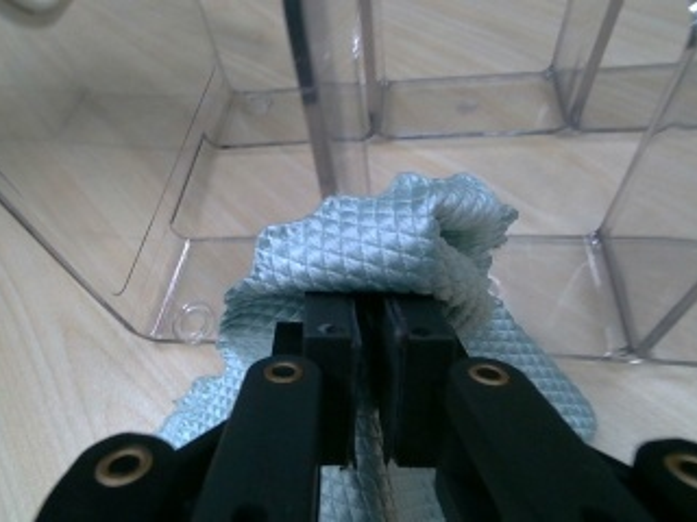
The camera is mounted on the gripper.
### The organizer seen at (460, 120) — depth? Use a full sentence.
From the lens, the organizer seen at (460, 120) is about 8.5 in away.

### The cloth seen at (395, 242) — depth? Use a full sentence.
From the lens, the cloth seen at (395, 242) is about 3.5 in away.

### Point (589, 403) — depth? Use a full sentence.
From the lens, point (589, 403) is about 5.4 in away.

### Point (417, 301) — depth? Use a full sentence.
From the lens, point (417, 301) is about 3.5 in away.

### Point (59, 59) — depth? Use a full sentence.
From the lens, point (59, 59) is about 11.5 in away.

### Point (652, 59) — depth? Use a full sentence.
From the lens, point (652, 59) is about 8.9 in away.

